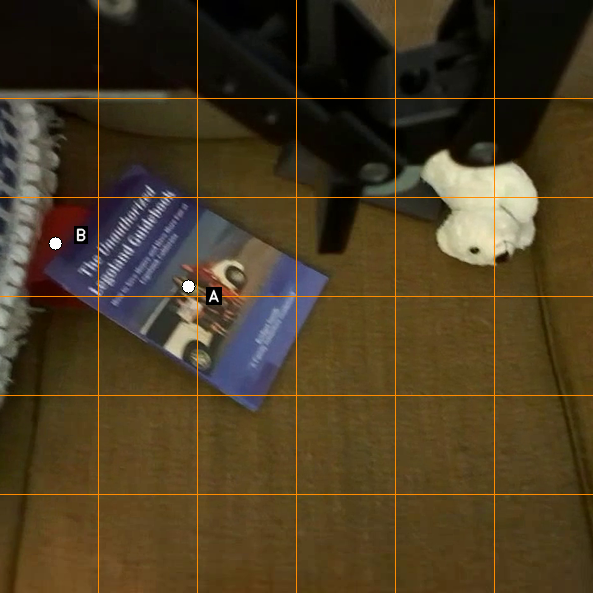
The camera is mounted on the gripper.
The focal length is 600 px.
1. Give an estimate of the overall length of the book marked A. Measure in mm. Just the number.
229
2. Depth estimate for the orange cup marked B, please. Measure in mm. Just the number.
567
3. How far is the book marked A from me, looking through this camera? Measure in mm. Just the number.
583
